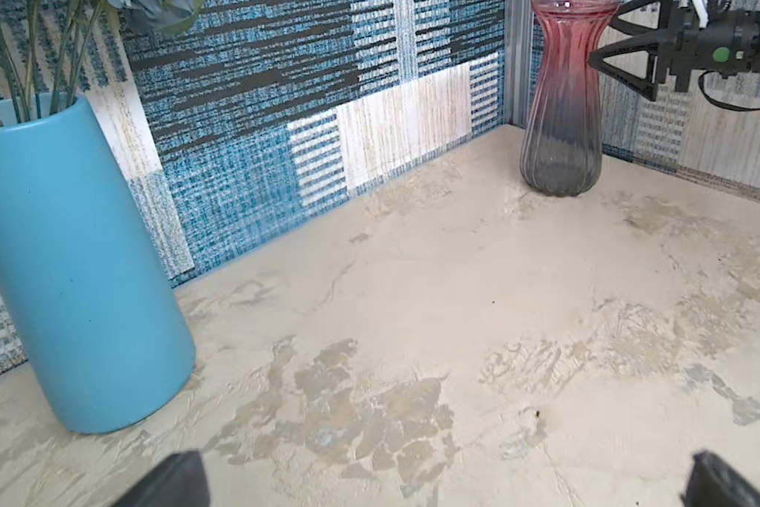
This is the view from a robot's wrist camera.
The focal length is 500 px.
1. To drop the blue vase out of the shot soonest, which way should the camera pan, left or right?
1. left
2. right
2
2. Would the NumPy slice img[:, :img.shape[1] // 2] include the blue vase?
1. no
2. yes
2
